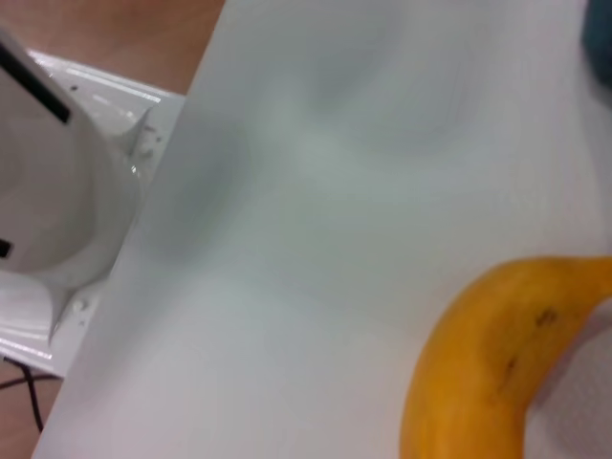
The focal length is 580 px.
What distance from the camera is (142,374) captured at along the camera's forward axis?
0.216 metres

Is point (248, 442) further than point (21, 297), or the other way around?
point (21, 297)

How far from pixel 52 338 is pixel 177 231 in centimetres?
62.4

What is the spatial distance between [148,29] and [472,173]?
3.254 feet

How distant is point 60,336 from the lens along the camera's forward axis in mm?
760

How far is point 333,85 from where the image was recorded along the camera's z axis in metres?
0.237

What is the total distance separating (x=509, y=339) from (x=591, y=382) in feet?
0.190

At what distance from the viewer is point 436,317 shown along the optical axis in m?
0.220

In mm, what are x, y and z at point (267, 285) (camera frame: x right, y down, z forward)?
(-17, 21, 222)

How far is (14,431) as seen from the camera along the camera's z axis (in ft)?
3.092

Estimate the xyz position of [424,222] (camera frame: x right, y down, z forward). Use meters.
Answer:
(0.044, -0.003, 0.227)

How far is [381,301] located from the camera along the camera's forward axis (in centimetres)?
22.1

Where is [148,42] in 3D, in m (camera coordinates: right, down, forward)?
(-0.302, -0.349, 1.078)

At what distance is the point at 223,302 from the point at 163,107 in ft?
2.164

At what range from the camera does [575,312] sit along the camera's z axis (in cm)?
18.3

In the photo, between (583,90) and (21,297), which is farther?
(21,297)

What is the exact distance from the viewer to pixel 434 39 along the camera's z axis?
0.240m

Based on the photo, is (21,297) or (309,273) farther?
(21,297)

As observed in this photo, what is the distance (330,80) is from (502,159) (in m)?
0.076

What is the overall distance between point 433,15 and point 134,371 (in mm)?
185

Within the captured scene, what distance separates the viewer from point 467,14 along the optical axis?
0.793 feet
